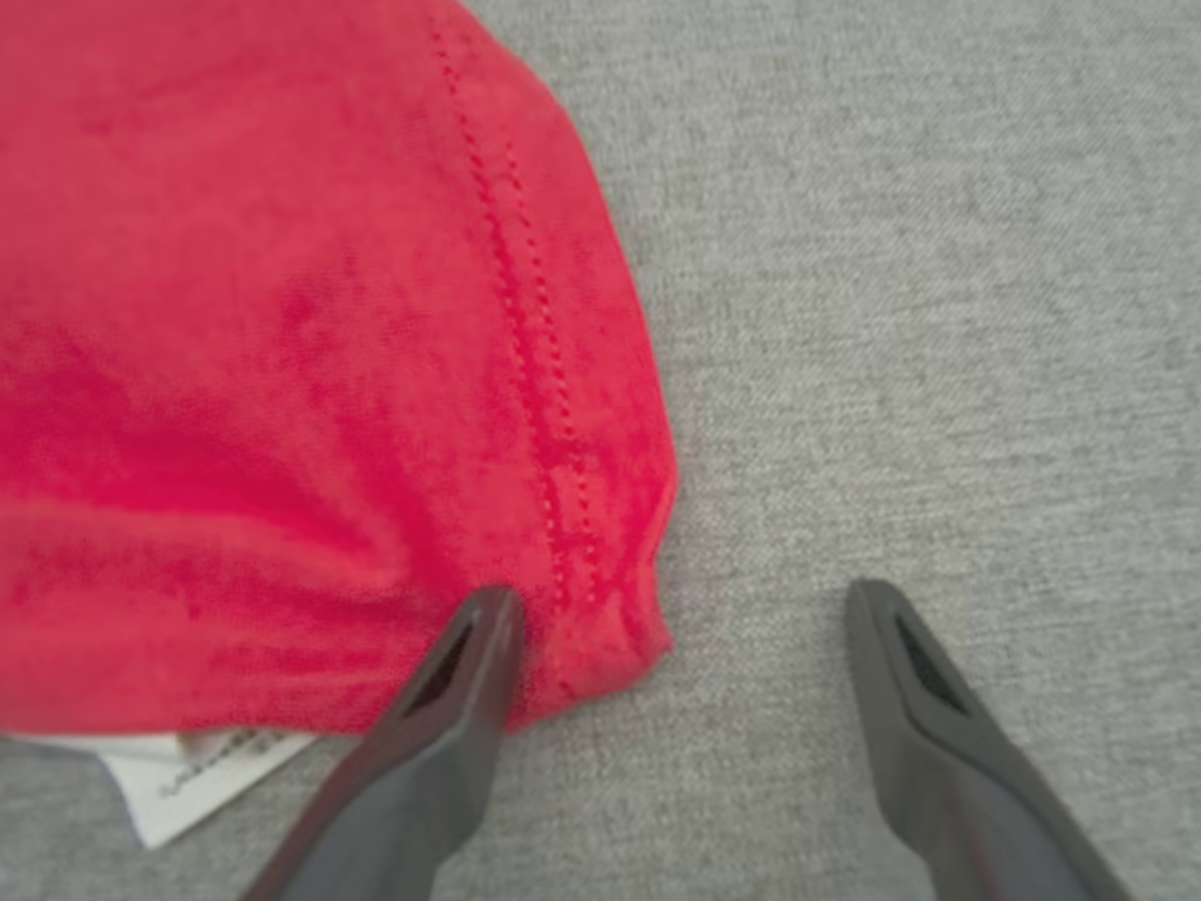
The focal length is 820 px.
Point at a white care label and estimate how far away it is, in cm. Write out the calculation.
Location: (190, 774)
Edge pixels: (168, 737), (172, 841)
Size in the image = √((172 − 168)² + (841 − 737)²) = 104 px
Physical size ≈ 1.2 cm
Distance = focal length × physical size ÷ size in the image = 820 × 1.2 ÷ 104 = 9.5 cm
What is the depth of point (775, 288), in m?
0.115
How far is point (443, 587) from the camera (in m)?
0.099
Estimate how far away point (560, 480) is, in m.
0.102
